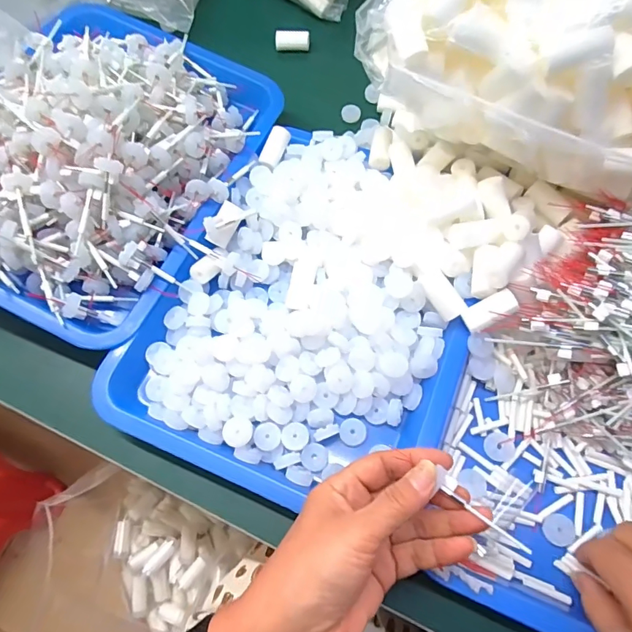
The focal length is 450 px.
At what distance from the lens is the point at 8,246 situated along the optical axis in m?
0.358

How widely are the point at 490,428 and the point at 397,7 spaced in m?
0.312

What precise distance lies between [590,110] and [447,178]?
110 mm

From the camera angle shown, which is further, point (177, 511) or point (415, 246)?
point (177, 511)

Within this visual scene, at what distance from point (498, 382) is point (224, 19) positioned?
1.777 feet

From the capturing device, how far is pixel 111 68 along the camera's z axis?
40.0 centimetres

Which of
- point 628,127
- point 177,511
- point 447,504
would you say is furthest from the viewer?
point 177,511

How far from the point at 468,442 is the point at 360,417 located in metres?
0.085

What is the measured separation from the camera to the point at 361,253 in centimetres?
39.1

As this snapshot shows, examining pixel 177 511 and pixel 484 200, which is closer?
pixel 484 200

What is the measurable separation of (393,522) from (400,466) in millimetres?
42

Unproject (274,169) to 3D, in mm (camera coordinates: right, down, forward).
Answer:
(-39, -141, 434)

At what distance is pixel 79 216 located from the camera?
0.357 metres

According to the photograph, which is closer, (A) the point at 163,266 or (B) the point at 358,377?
(B) the point at 358,377

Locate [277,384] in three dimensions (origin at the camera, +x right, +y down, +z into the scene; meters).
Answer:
(-0.030, 0.054, 0.354)

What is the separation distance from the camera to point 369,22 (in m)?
0.329

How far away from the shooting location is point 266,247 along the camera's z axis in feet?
1.348

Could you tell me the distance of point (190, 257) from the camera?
398mm

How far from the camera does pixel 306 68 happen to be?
572 millimetres

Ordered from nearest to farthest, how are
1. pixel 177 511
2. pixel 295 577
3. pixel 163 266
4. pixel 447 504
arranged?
1. pixel 295 577
2. pixel 447 504
3. pixel 163 266
4. pixel 177 511

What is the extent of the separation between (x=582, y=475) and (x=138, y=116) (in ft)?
1.492

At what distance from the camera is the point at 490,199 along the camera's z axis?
0.370 metres

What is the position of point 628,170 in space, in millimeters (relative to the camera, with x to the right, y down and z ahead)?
(228, -106, 330)
